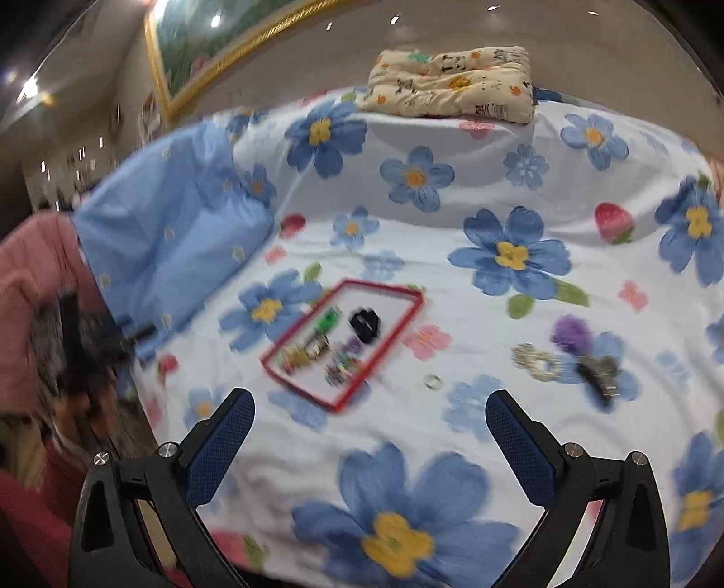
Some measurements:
Q1. Based on this photo, what's the distance between the flowered bed at column 453, row 226 and the point at column 144, row 268 (cm)? Number only.
A1. 94.1

Q2. Locate a dark clip and estimate the distance from the camera (cm).
A2. column 600, row 373, 29.5 cm

